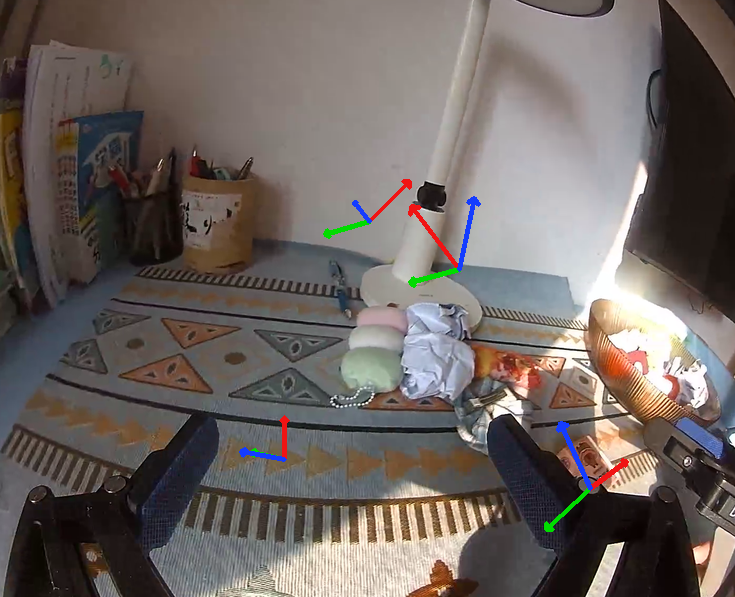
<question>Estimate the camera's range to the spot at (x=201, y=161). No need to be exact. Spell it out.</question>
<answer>Thirty-four centimetres</answer>
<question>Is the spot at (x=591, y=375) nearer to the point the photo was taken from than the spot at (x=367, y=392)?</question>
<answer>No</answer>
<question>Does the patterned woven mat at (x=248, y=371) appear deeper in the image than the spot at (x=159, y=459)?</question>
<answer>Yes</answer>
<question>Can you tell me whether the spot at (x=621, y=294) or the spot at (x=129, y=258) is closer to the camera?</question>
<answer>The spot at (x=129, y=258)</answer>
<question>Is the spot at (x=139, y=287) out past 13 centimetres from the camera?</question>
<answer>Yes</answer>
